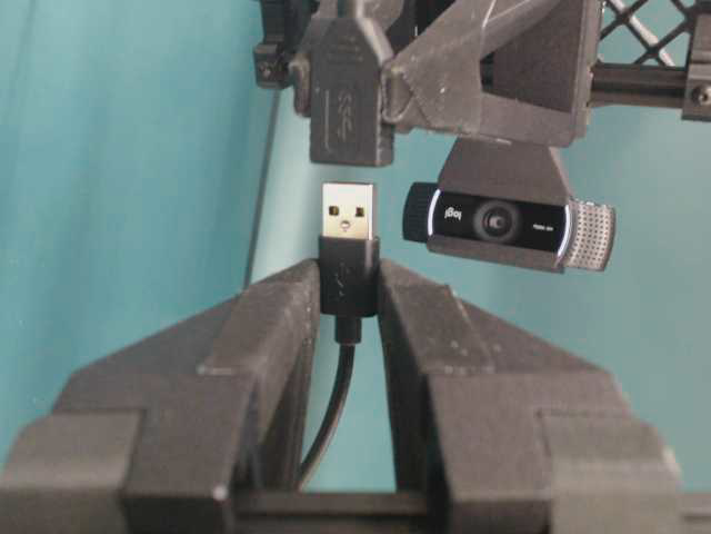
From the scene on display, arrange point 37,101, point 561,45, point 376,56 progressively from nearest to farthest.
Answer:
point 376,56, point 561,45, point 37,101

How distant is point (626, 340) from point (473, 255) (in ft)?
1.092

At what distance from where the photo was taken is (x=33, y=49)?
0.989ft

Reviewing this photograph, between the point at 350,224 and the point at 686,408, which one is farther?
the point at 686,408

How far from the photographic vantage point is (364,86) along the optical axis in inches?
5.70

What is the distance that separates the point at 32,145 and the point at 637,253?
0.515m

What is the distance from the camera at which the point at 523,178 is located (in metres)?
0.356

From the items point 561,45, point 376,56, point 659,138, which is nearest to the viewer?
point 376,56

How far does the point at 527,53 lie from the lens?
22.9 cm

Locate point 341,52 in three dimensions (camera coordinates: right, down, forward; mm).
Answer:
(-2, -45, 145)

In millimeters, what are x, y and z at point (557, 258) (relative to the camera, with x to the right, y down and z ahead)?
(99, -8, 347)

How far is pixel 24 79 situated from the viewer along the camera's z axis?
302 mm

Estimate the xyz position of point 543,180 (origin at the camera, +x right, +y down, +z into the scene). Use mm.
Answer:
(94, -46, 351)

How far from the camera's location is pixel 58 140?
1.094 feet

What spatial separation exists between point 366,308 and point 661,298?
55.1cm

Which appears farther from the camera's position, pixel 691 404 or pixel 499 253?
pixel 691 404

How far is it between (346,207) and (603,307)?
0.538 meters

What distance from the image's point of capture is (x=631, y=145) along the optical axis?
0.638 m

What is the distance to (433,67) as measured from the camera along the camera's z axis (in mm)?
151

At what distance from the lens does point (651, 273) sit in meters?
0.645

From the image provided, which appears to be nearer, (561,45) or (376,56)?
(376,56)

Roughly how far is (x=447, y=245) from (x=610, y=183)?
342 millimetres

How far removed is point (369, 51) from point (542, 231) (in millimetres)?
230
